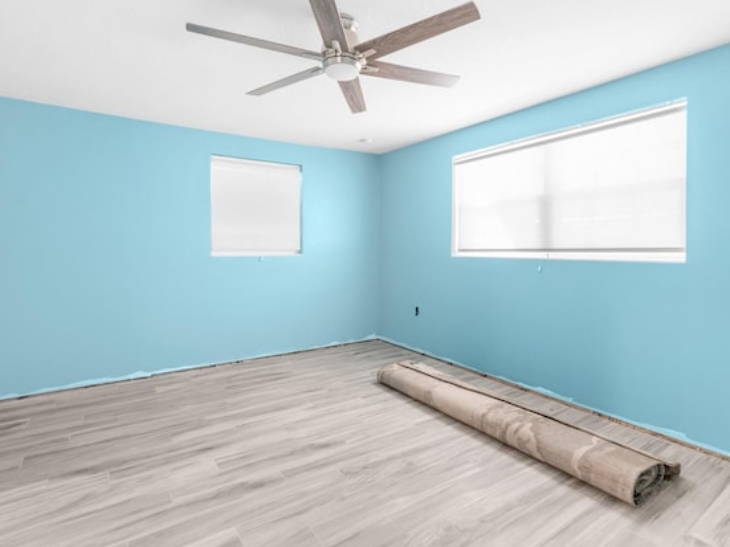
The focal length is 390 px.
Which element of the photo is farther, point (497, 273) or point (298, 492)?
point (497, 273)

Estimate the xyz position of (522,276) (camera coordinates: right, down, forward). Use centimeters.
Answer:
(148, 3, 362)

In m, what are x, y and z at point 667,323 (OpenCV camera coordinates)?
(2.09, 0.35, 2.63)

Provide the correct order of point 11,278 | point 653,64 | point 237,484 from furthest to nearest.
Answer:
1. point 11,278
2. point 653,64
3. point 237,484

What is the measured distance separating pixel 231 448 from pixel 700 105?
3.78 metres

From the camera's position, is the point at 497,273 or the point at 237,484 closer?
the point at 237,484

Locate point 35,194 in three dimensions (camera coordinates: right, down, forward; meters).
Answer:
(-2.89, -0.70, 3.55)

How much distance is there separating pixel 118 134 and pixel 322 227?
233 centimetres

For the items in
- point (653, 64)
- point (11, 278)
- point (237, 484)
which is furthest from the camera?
point (11, 278)

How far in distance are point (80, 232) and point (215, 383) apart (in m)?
1.88

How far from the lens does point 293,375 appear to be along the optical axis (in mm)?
4042

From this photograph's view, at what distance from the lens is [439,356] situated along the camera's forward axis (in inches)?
181

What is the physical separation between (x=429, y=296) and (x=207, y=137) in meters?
3.07

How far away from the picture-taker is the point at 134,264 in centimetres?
399

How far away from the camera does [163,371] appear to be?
4.14 metres

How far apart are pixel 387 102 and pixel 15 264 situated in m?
3.51

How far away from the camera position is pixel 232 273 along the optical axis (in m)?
4.52

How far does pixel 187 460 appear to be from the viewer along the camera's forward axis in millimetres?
2436

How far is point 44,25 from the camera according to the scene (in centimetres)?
232

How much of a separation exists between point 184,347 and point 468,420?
3049 mm

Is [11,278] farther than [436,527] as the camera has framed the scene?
Yes

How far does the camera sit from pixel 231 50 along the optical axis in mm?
2572

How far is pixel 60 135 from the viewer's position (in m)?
3.63
